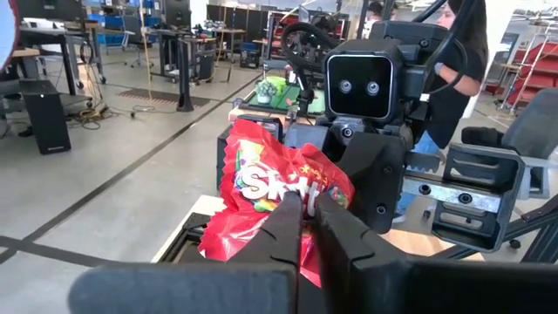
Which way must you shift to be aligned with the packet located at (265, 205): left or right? left
